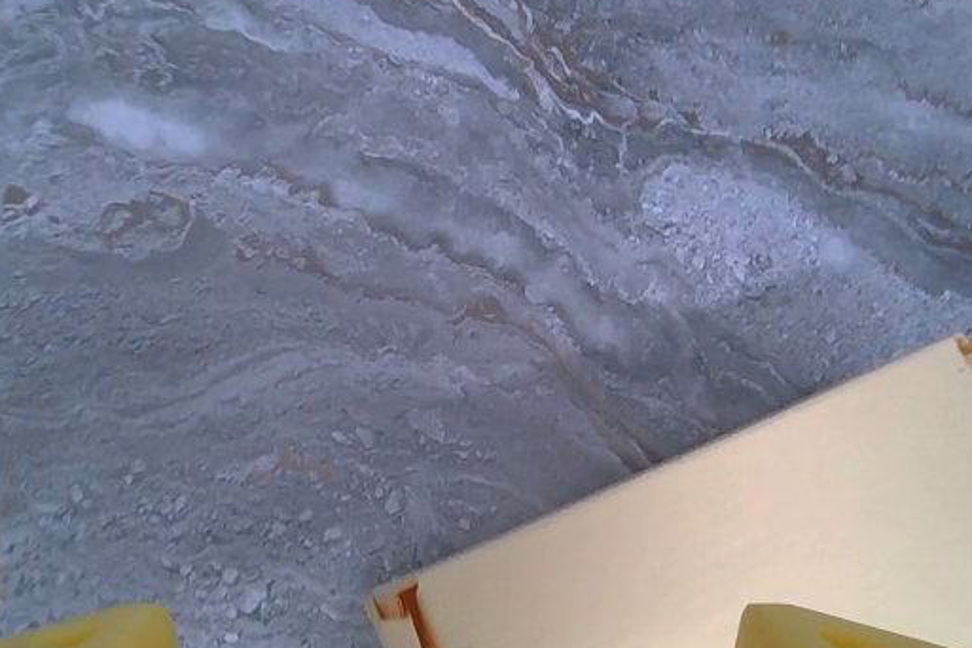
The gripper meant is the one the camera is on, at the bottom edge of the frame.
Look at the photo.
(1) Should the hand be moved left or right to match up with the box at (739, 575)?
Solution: Right.
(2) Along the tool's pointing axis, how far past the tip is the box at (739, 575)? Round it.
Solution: 0.05 metres.
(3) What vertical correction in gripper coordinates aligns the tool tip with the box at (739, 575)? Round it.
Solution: 0.03 metres down.
